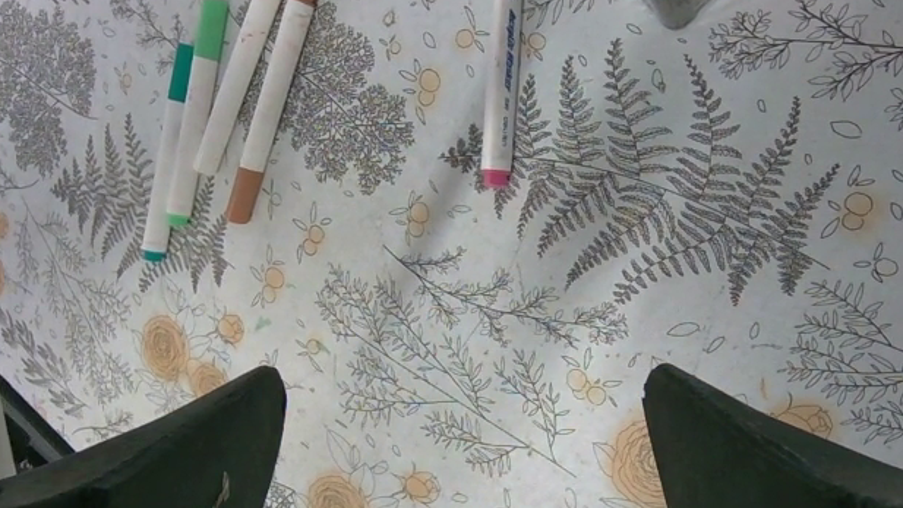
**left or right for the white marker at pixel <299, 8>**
left

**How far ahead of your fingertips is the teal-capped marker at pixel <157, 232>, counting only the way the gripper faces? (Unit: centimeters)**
18.0

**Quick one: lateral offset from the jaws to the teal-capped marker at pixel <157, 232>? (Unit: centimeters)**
left: 17.7

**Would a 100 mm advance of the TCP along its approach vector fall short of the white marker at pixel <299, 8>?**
Yes

